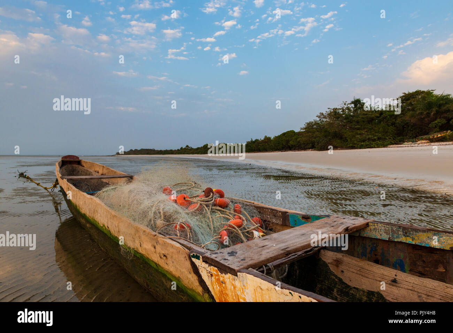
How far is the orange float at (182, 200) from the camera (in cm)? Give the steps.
Opposite edges: (176, 200), (190, 200)
True span ≈ 24.5 cm
Span in the image = 190 − 176 = 14 px
Focal length ≈ 240 px
Distance = focal length × true span / span in the image = 240 × 24.5 / 14 = 420.0 cm
